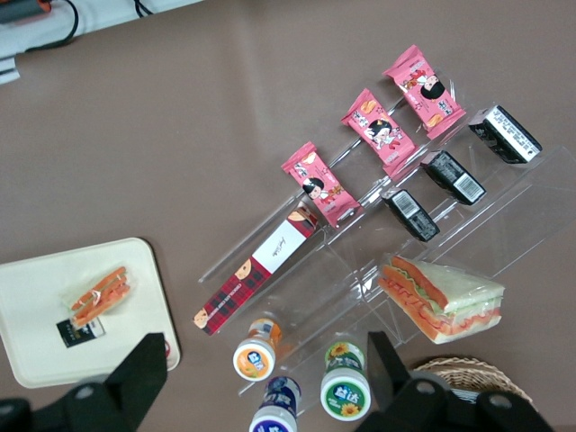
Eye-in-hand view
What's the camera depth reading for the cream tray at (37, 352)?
71.5 cm

